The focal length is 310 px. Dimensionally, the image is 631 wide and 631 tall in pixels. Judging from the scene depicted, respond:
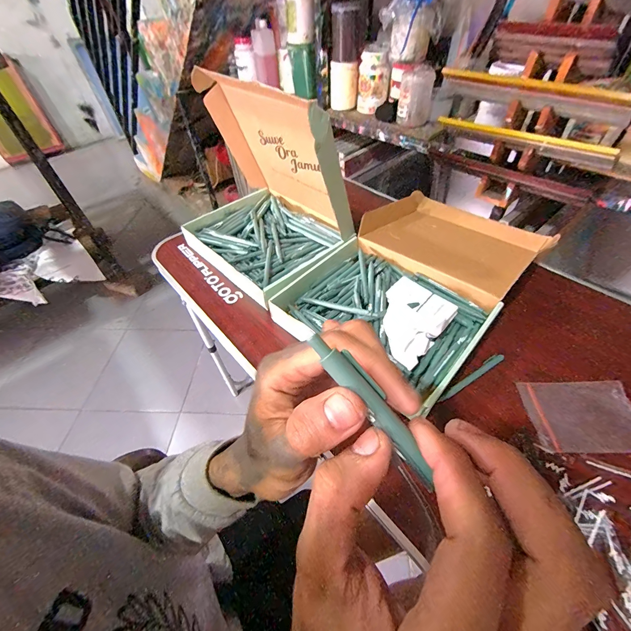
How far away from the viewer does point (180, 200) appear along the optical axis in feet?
6.83

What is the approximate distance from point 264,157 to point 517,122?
585 mm

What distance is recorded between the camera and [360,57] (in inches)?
37.36

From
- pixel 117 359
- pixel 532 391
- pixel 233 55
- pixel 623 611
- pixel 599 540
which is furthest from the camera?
pixel 117 359

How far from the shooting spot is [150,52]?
51.96 inches

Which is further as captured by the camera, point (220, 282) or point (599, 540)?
point (220, 282)

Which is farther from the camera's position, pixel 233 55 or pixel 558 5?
pixel 233 55

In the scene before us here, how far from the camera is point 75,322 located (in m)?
1.40

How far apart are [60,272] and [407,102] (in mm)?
1426

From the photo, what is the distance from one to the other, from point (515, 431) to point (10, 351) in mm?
1778

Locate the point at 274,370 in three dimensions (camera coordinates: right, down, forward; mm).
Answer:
(-23, 30, 171)

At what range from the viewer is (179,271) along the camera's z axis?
0.68 m

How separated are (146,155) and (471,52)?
6.332 feet

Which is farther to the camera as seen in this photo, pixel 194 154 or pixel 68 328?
pixel 194 154

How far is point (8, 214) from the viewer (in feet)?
4.45

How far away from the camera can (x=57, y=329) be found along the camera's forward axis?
136.9 centimetres

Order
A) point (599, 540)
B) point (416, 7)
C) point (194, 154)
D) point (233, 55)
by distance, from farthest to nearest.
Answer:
point (194, 154) > point (233, 55) > point (416, 7) > point (599, 540)

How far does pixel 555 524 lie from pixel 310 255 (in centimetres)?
57.9

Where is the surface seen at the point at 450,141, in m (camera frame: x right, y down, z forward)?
(0.381, -0.490, 0.868)

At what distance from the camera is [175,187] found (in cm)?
203.6

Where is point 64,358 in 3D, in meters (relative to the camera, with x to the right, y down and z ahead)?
(-1.082, 0.186, 1.326)

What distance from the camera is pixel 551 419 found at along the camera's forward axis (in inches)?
17.00

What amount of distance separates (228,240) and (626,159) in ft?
2.92
